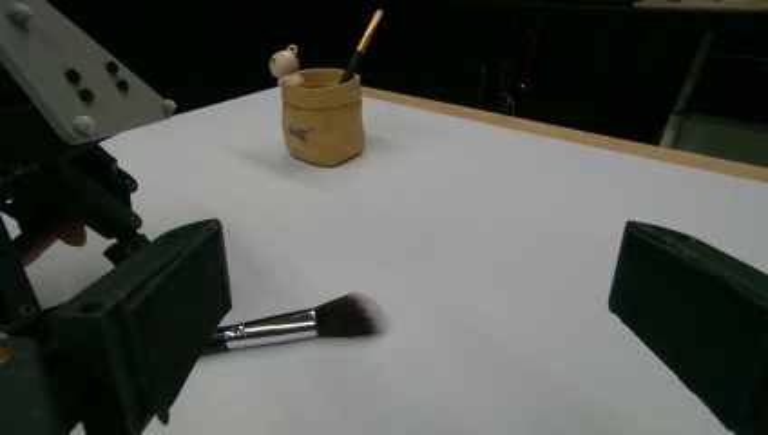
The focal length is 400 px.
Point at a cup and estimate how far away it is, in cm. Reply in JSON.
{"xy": [323, 133], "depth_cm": 36.6}
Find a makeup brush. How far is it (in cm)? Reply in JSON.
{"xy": [350, 316], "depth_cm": 20.5}
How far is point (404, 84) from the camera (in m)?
1.474
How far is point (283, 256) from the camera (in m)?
0.268
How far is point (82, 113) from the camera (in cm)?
15.0
